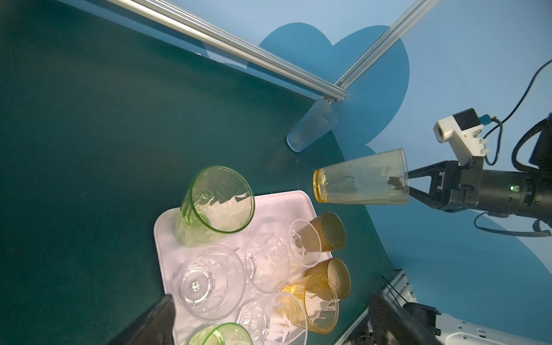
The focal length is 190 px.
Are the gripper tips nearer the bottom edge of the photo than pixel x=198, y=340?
No.
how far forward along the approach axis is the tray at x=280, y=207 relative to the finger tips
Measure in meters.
0.330 m or so.
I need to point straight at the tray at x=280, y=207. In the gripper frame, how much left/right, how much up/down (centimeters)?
It's 2.0 cm right and 17.0 cm down in the gripper's frame.
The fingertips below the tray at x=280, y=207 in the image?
Yes.
